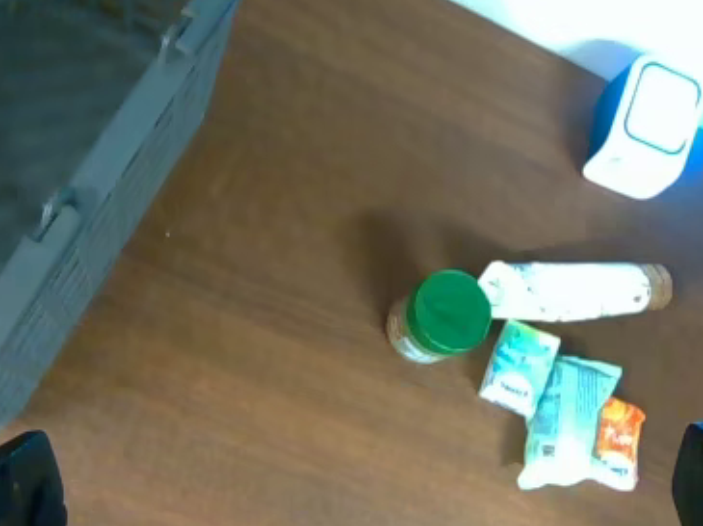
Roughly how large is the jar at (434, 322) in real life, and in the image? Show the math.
Real span ≈ 8.9 cm
Edges: (396, 347), (482, 292)
Span in pixels = √((482 - 396)² + (347 - 292)²) = 102 px
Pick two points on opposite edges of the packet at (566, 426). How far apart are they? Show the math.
Real span ≈ 11.3 cm
Edges: (550, 484), (586, 360)
Span in pixels = √((586 - 550)² + (484 - 360)²) = 129 px
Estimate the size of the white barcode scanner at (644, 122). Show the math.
Real span ≈ 13.8 cm
Edges: (622, 192), (664, 64)
Span in pixels = √((664 - 622)² + (192 - 64)²) = 135 px
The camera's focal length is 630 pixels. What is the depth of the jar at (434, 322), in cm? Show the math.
Depth = focal length × real span / span in pixels = 630 × 8.9 / 102 = 55.0 cm
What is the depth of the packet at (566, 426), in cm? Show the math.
Depth = focal length × real span / span in pixels = 630 × 11.3 / 129 = 55.2 cm
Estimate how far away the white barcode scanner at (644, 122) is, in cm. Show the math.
Depth = focal length × real span / span in pixels = 630 × 13.8 / 135 = 64.4 cm
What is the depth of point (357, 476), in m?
0.524
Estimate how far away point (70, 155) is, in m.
0.533
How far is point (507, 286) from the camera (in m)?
0.571
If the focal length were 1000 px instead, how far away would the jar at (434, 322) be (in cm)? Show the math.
Depth = focal length × real span / span in pixels = 1000 × 8.9 / 102 = 87.3 cm
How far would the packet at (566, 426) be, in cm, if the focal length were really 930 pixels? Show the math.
Depth = focal length × real span / span in pixels = 930 × 11.3 / 129 = 81.5 cm
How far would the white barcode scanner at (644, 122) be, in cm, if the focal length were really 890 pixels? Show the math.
Depth = focal length × real span / span in pixels = 890 × 13.8 / 135 = 91.0 cm
